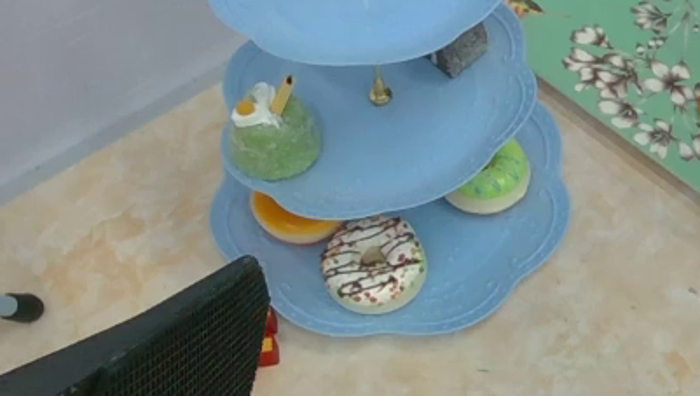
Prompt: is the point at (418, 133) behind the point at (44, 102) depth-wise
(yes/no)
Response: No.

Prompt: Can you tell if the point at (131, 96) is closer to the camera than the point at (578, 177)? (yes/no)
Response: No.

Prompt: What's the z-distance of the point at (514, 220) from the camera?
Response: 53.6 centimeters.

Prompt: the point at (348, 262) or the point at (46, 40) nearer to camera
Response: The point at (348, 262).

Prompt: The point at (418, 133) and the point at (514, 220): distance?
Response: 11.6 centimeters.

